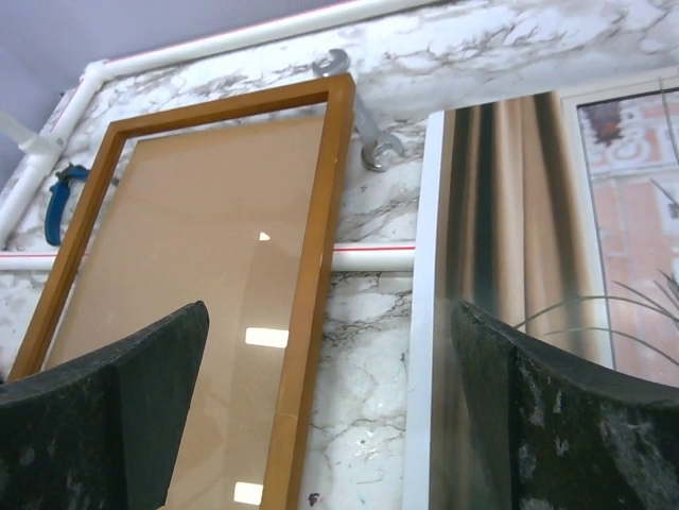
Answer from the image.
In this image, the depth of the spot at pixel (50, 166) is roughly 64.9 cm.
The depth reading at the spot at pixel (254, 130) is 45.3 cm.
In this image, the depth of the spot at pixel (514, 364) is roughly 9.4 cm.
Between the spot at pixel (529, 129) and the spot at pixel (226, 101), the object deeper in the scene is the spot at pixel (226, 101).
